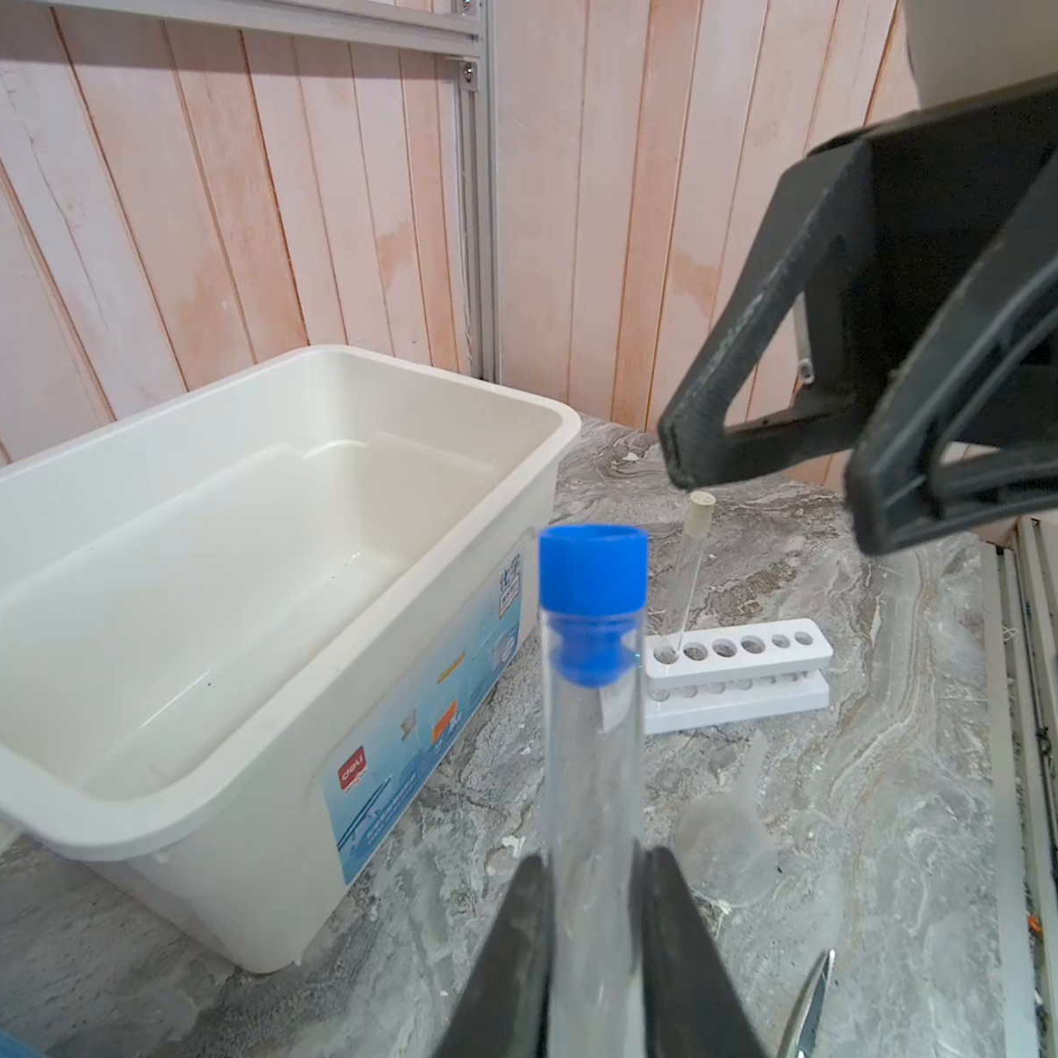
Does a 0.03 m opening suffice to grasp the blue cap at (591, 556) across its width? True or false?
True.
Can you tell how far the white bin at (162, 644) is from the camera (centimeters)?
About 38.7 cm.
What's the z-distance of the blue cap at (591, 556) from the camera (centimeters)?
About 7.9 cm.
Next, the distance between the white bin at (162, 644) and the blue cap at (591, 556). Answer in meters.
About 0.422 m.
